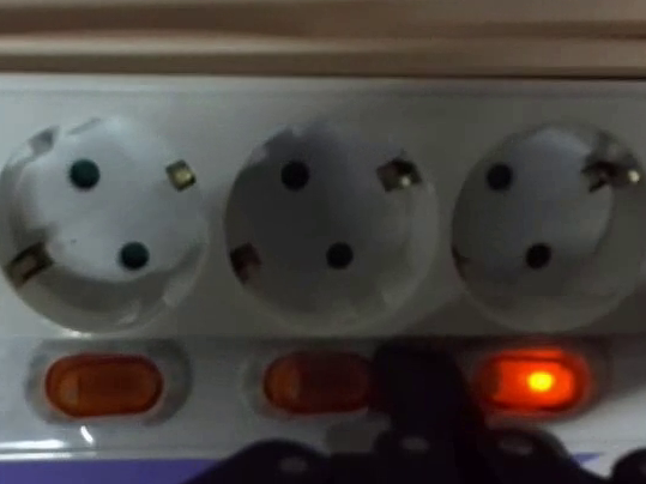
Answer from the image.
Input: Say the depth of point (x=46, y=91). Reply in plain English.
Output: Depth: 14.3cm.
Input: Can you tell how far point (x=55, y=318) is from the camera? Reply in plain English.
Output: Depth: 14.9cm.
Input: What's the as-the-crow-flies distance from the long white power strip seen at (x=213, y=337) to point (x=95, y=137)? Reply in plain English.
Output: About 4.0cm apart.
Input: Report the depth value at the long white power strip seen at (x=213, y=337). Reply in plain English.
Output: The depth is 15.4cm.
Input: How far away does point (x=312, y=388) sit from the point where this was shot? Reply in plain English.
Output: Maybe 16.2cm.
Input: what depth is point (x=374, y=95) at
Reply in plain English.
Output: Around 15.0cm.
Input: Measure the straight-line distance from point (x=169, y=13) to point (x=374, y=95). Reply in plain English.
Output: About 4.8cm.
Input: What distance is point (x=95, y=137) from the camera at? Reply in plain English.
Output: Roughly 15.1cm.
